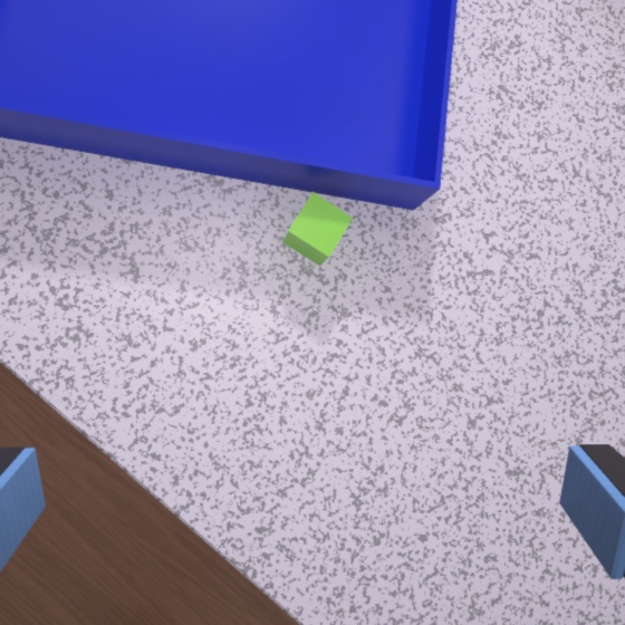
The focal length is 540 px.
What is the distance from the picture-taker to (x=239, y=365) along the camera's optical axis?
0.358 meters

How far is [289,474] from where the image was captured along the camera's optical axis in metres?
0.356

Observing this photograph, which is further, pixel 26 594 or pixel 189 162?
pixel 26 594

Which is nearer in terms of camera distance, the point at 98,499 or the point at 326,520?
the point at 326,520

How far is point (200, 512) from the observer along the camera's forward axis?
0.344 m

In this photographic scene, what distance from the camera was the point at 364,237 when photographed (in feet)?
1.255

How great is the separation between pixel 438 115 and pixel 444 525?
275mm

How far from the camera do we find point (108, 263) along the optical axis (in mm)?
350

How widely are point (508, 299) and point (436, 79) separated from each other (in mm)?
162

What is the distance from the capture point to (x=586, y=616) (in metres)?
0.382

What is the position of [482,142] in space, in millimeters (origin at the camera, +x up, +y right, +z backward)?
(127, 127, -407)

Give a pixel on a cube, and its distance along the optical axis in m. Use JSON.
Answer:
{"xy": [317, 229], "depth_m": 0.345}

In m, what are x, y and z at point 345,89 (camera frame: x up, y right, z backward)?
(0.159, 0.024, -0.389)

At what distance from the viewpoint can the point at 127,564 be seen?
0.922 metres

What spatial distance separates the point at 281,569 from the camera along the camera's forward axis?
34.9cm

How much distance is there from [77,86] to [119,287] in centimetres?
13.5

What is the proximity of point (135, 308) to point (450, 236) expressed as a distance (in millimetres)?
225

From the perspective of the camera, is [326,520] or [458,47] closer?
[326,520]
